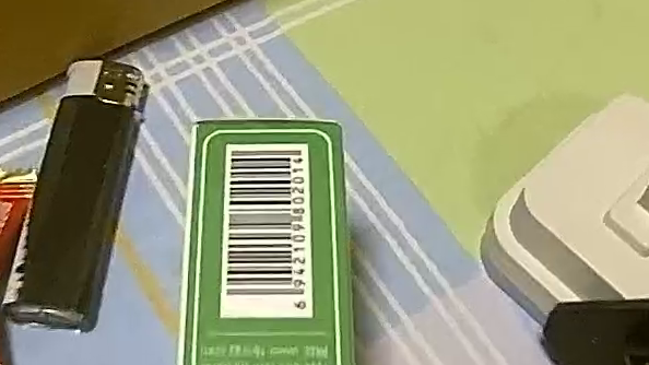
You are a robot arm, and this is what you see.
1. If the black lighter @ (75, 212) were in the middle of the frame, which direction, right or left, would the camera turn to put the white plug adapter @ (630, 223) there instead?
Right
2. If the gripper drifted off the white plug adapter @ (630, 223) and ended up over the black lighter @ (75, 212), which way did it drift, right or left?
Left
